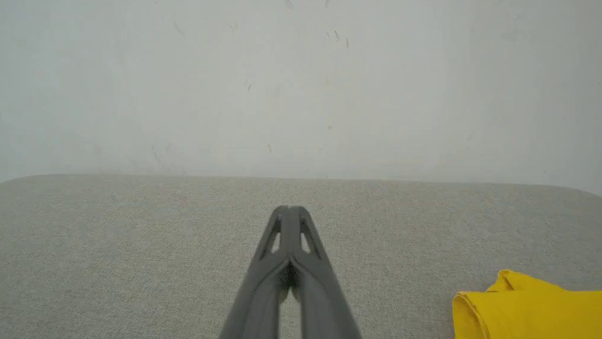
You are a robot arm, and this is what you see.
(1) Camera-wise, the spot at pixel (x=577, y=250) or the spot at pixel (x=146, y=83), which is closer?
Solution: spot at pixel (x=577, y=250)
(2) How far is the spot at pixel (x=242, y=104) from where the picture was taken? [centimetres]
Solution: 59.6
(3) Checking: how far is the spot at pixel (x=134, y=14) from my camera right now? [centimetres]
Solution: 52.1
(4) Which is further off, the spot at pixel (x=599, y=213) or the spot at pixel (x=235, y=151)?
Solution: spot at pixel (x=235, y=151)
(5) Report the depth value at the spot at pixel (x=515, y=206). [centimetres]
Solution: 40.8
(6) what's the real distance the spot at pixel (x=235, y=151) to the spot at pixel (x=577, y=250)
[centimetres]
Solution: 57.8
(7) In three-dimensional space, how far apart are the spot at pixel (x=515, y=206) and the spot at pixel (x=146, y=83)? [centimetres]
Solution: 67.7
